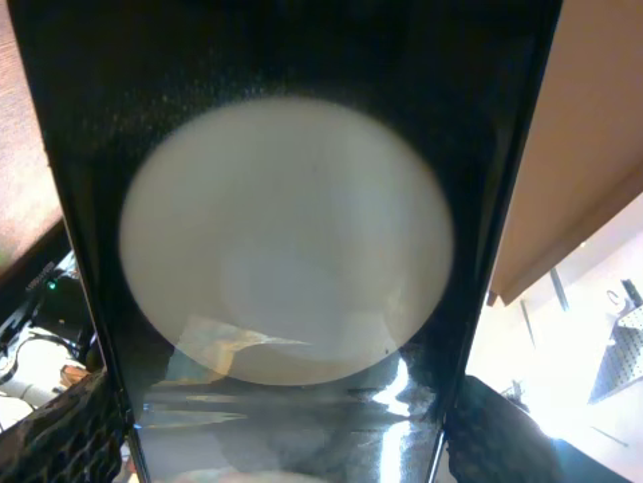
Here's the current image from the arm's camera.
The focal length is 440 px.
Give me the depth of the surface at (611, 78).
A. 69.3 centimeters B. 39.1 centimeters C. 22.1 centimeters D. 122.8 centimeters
A. 69.3 centimeters
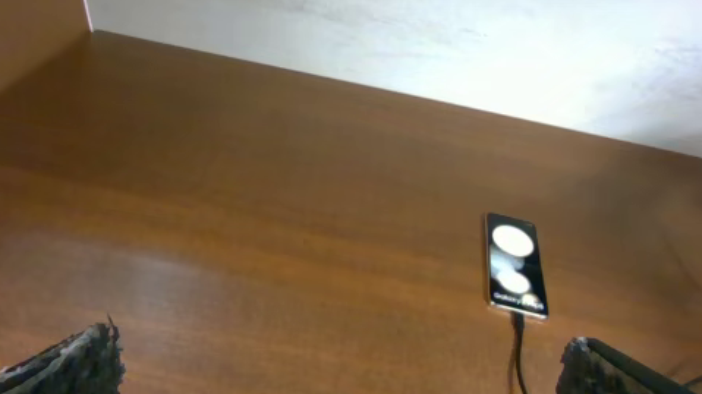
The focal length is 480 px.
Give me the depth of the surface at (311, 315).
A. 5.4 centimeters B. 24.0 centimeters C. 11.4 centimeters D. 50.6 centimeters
D. 50.6 centimeters
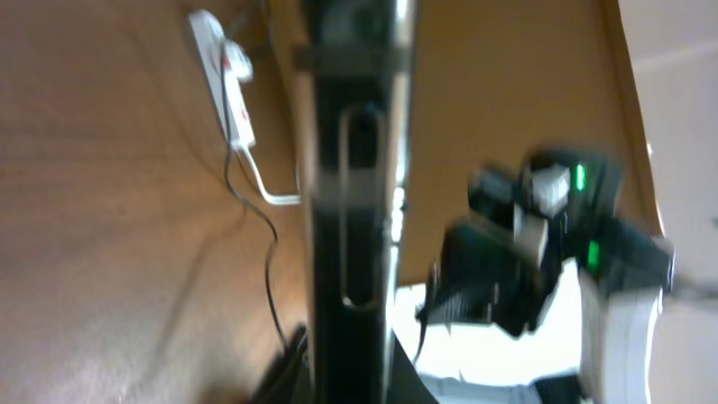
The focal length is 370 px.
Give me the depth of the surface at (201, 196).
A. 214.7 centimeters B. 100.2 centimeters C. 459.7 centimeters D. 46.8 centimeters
D. 46.8 centimeters
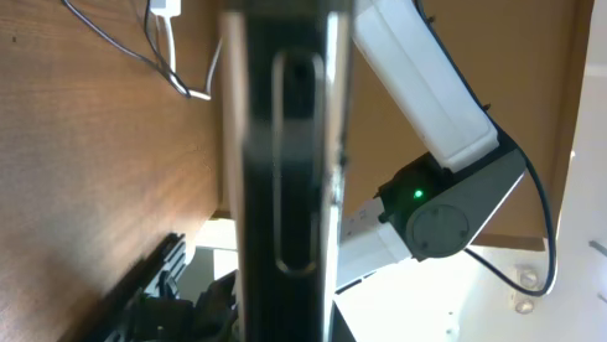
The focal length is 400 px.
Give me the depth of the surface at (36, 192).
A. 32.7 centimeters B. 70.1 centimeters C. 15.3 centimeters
A. 32.7 centimeters
